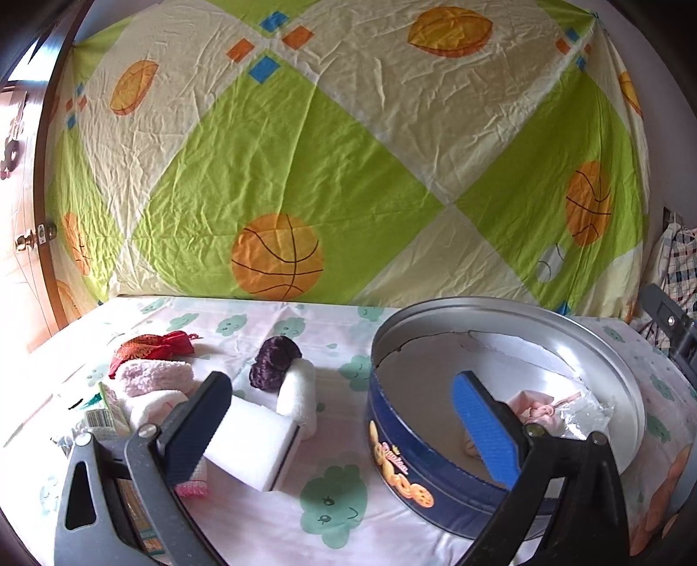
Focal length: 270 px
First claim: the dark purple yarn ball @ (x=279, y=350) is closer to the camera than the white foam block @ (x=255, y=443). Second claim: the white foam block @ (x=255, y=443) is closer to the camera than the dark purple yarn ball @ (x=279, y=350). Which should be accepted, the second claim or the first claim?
the second claim

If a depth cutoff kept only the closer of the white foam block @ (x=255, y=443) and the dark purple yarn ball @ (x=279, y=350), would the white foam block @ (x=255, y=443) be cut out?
no

